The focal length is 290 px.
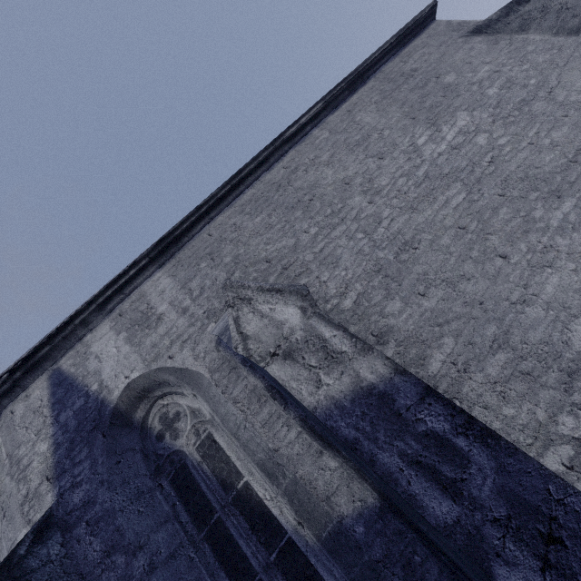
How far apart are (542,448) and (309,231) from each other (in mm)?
3032

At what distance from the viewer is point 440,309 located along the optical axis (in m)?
2.86

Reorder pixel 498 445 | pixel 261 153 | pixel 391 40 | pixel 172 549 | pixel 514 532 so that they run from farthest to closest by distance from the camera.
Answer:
1. pixel 391 40
2. pixel 261 153
3. pixel 172 549
4. pixel 498 445
5. pixel 514 532

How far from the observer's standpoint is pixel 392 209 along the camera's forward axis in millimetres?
3656

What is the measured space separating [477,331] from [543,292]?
0.73 meters

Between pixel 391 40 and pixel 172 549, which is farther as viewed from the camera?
pixel 391 40

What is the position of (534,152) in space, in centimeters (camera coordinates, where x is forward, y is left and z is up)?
(356, -299, 170)

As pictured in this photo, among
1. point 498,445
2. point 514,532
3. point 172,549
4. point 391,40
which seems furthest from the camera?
point 391,40

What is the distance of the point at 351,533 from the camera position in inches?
85.3

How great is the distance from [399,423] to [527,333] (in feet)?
6.38

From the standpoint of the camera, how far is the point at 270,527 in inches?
98.8

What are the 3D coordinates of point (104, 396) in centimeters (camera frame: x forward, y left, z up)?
(330, 211, -120)

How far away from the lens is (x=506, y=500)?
119 cm

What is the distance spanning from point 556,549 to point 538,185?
3598 mm

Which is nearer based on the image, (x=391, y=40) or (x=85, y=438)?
(x=85, y=438)

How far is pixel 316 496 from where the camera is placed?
2336 mm

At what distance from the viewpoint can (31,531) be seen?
8.29 feet

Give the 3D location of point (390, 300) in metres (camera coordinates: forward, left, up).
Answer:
(3.03, -1.05, -0.11)

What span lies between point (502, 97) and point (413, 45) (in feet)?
8.09

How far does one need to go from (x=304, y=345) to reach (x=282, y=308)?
30cm

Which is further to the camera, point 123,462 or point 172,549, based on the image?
point 123,462

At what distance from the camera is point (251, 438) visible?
274 centimetres

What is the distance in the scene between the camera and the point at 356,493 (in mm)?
2281
